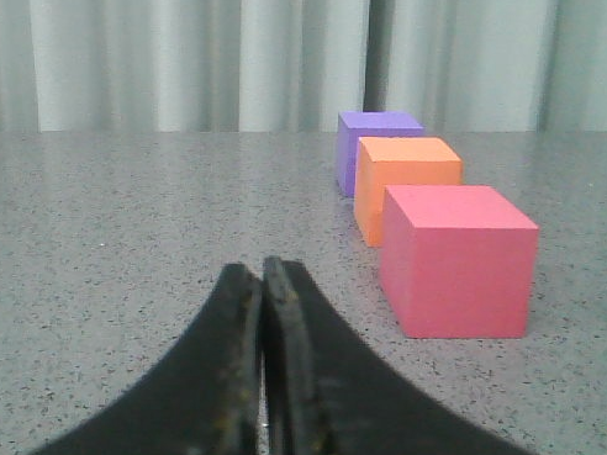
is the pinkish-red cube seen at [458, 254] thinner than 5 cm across No
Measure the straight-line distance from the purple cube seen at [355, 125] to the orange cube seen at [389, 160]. Approximately 10.6 cm
